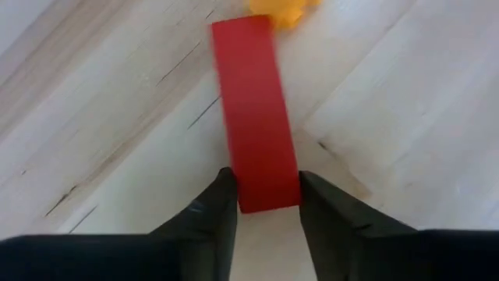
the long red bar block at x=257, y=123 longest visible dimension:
7.2 cm.
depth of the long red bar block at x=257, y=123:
9.5 cm.
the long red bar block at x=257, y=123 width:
2.3 cm.
